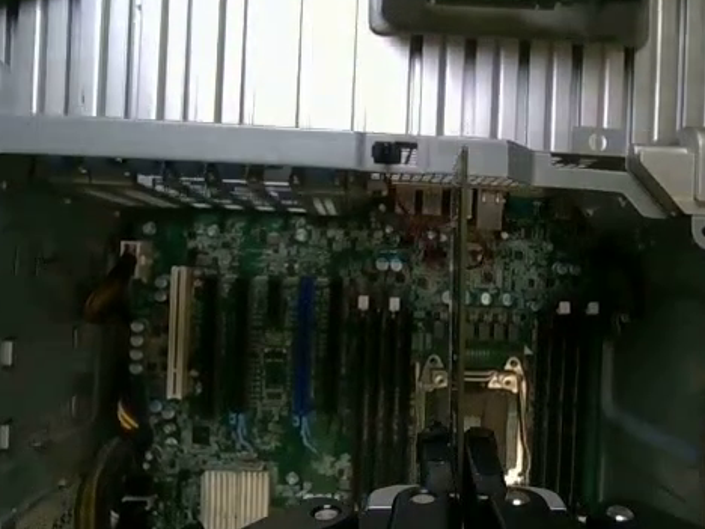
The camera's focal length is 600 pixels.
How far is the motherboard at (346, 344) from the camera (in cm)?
40.5
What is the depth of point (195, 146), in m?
0.25
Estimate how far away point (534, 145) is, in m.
0.43
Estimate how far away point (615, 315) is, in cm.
40.1
